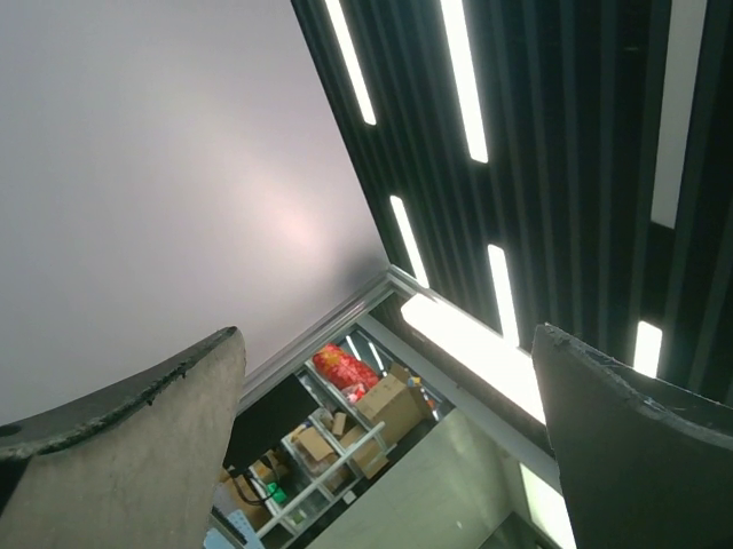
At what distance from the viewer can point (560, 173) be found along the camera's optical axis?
6.616ft

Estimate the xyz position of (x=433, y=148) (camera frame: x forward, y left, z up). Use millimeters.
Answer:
(2586, -357, 669)

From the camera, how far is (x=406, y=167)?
9.575ft

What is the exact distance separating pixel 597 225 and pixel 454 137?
81.6cm

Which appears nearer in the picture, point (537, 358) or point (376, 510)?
point (537, 358)

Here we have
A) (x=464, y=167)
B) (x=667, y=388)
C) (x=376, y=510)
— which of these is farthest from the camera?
(x=376, y=510)

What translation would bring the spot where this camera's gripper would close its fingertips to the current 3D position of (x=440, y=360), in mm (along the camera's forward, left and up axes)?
(4416, -689, -788)

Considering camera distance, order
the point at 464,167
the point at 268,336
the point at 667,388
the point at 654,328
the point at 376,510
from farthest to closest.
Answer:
1. the point at 376,510
2. the point at 464,167
3. the point at 654,328
4. the point at 268,336
5. the point at 667,388

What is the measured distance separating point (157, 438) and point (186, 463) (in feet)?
0.054

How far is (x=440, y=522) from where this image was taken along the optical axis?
13.467 feet

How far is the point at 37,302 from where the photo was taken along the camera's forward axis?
0.583 m

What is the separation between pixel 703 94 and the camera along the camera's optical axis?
135.1cm

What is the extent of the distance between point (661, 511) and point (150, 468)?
89 mm

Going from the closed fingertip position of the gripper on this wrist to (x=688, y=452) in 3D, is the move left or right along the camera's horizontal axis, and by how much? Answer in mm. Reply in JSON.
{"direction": "right", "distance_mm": 40}

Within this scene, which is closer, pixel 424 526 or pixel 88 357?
pixel 88 357

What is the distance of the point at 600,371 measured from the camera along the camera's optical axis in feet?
0.327

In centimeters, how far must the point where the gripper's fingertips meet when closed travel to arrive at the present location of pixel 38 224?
55.0

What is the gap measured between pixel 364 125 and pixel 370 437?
94.66 inches

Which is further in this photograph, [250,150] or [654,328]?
[654,328]

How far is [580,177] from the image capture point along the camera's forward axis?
1.927 metres

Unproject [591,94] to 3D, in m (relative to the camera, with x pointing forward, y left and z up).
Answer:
(1.693, -0.797, 0.638)

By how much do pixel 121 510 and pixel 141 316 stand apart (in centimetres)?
63.1

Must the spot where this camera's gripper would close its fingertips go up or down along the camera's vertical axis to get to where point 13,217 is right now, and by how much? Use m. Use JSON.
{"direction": "up", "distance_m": 0.079}

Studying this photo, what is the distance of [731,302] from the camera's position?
170.4 centimetres

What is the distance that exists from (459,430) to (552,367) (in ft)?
14.330

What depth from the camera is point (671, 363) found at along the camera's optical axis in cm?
210.6

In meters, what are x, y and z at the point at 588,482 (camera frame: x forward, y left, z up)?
(0.104, -0.048, -0.045)
